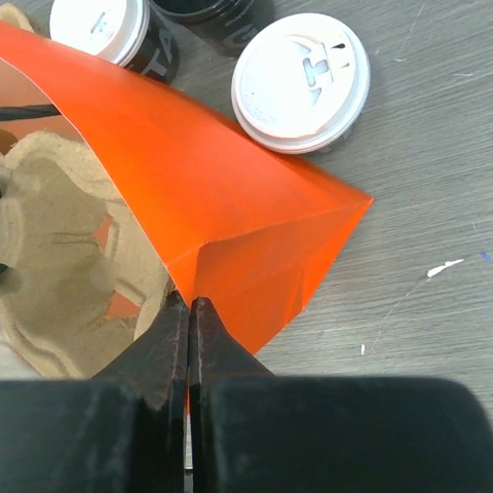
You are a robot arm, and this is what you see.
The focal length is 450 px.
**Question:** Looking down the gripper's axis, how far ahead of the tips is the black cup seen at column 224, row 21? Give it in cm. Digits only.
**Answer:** 26.0

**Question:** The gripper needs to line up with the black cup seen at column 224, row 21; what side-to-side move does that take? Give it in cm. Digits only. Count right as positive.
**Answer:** 2.3

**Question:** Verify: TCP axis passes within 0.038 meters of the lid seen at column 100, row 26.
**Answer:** no

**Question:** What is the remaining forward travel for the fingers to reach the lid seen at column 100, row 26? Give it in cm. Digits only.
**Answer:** 27.3

